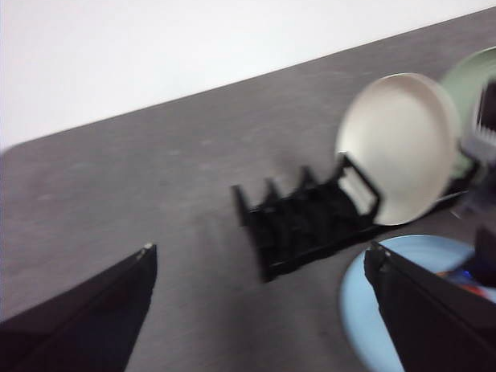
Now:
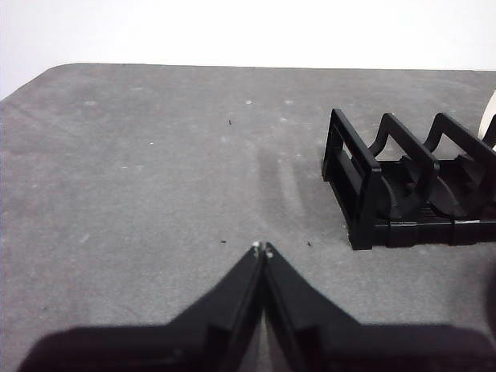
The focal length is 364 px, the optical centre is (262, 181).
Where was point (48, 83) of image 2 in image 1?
[1, 182]
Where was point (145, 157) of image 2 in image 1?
[109, 245]
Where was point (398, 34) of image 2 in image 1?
[281, 39]
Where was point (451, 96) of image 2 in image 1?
[332, 94]
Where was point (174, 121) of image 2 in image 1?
[120, 197]
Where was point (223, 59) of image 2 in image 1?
[140, 103]
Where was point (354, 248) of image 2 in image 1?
[265, 282]
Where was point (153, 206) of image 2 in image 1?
hidden
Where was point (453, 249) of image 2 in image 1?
[323, 261]
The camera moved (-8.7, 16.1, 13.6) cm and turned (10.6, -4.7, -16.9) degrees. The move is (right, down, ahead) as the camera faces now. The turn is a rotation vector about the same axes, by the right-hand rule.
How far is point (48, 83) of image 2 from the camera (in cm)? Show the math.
In image 1: (1, 182)
Lens distortion: small
With the camera's turn undone = (1, 182) rotated by (-10.6, 4.7, 16.9) degrees = (44, 179)
Disparity in y = 179 - 83 = 96 px
Pixels from centre = 179 - 181 = -2 px
Depth = (focal length * move down - pixels from centre * move ahead) / disparity = (364 * 16.1 - (-2) * 13.6) / 96 = (5860.4 - (-27.2)) / 96 = 5887.6 / 96 = 61.3 cm
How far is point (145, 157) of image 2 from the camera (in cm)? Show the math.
In image 1: (109, 245)
Lens distortion: small
With the camera's turn undone = (109, 245) rotated by (-10.6, 4.7, 16.9) degrees = (116, 269)
Disparity in y = 269 - 157 = 112 px
Pixels from centre = 269 - 181 = 88 px
Depth = (focal length * move down - pixels from centre * move ahead) / disparity = (364 * 16.1 - 88 * 13.6) / 112 = (5860.4 - 1196.8) / 112 = 4663.6 / 112 = 41.6 cm
